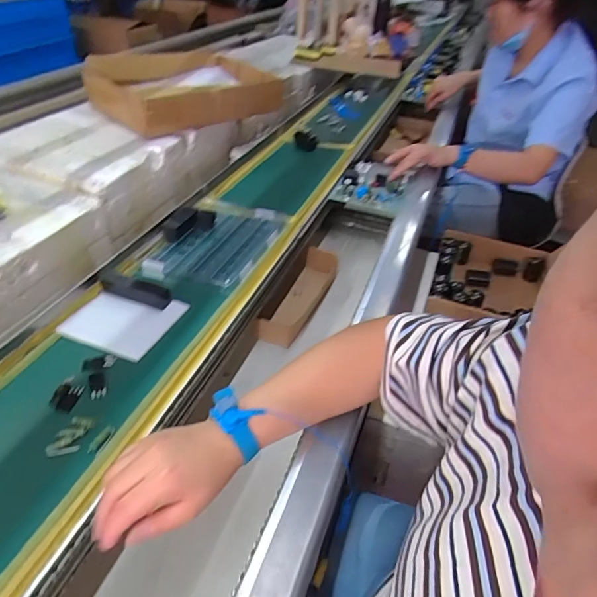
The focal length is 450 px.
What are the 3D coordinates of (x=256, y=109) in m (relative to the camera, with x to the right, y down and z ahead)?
(-0.093, -0.420, 0.998)

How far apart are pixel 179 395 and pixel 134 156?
492mm

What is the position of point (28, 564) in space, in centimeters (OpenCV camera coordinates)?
(-21.3, 21.0, 35.5)

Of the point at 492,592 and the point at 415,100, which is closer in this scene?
the point at 492,592

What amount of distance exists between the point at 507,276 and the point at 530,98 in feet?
1.398

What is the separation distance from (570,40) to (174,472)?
1236 mm

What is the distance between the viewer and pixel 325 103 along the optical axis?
130.3 cm

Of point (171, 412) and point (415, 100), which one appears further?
point (415, 100)

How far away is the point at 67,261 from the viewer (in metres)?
0.649

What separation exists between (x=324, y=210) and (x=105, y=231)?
1.305 feet

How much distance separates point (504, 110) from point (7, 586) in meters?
1.293

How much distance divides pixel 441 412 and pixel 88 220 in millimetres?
593

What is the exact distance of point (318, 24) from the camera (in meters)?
2.150

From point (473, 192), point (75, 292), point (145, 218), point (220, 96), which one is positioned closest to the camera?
point (75, 292)

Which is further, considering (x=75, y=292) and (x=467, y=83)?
(x=467, y=83)

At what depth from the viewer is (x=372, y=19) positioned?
1.805m

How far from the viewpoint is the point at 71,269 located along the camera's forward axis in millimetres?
661

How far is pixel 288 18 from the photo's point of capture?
2142mm

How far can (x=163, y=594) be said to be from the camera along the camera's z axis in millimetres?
436

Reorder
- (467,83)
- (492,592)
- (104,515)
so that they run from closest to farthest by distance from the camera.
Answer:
(492,592)
(104,515)
(467,83)

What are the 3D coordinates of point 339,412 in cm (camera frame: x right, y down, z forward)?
(4.2, 11.6, 45.7)

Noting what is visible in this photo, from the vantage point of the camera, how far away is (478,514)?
275mm

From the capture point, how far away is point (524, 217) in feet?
4.137
